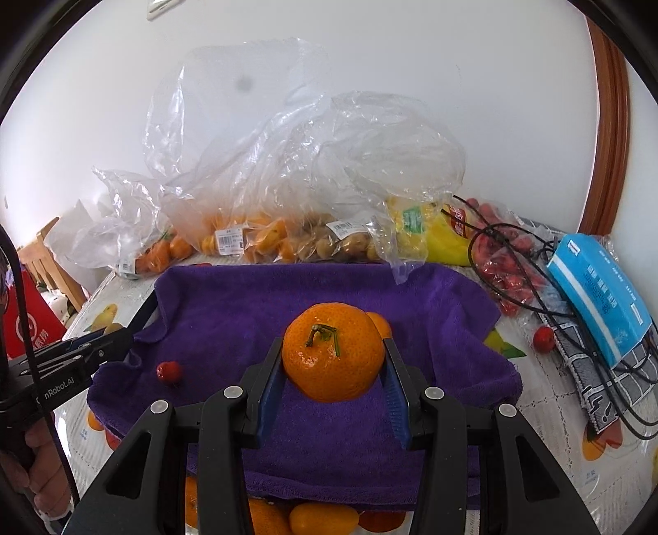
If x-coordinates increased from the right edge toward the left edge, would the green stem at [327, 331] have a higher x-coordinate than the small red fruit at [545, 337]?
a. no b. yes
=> b. yes
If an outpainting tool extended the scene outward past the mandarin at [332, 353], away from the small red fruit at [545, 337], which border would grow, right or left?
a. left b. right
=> a. left
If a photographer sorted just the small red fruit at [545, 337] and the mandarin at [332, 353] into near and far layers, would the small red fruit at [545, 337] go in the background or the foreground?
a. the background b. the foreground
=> a. the background
